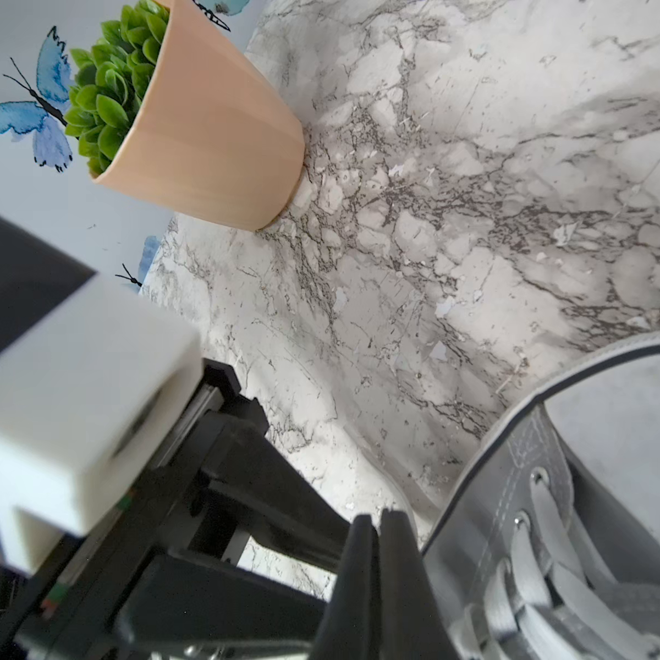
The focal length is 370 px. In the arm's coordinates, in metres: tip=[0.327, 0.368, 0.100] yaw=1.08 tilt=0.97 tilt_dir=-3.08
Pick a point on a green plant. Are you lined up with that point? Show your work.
Green plant: pixel (116, 65)
Spot straight below the gripper: (472, 511)
Gap right in the image ≈ -0.187 m
Gap up in the image ≈ 0.253 m
Image right, in the arm's axes = (cos(yaw), sin(yaw)) = (cos(1.08), sin(1.08)) = (0.471, 0.882)
Image up, in the arm's axes = (-sin(yaw), cos(yaw)) = (-0.882, 0.471)
Move = gap right × image right + gap up × image up = -0.187 × (0.471, 0.882) + 0.253 × (-0.882, 0.471) = (-0.311, -0.046) m
New position = tip + move = (0.327, 0.368) + (-0.311, -0.046) = (0.016, 0.322) m
Length of the move = √((-0.311)² + (-0.046)²) = 0.314 m
Lined up (within 0.02 m)? 0.314 ≥ 0.02, so no
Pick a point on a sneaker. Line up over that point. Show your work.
Sneaker: pixel (655, 521)
Spot straight below the gripper: (472, 511)
Gap right in the image ≈ 0.059 m
Gap up in the image ≈ 0.004 m
Image right, in the arm's axes = (cos(yaw), sin(yaw)) = (cos(1.08), sin(1.08)) = (0.471, 0.882)
Image up, in the arm's axes = (-sin(yaw), cos(yaw)) = (-0.882, 0.471)
Move = gap right × image right + gap up × image up = 0.059 × (0.471, 0.882) + 0.004 × (-0.882, 0.471) = (0.024, 0.054) m
New position = tip + move = (0.327, 0.368) + (0.024, 0.054) = (0.351, 0.422) m
Length of the move = √(0.024² + 0.054²) = 0.059 m
Lined up to begin with (within 0.02 m)? 0.059 ≥ 0.02, so no
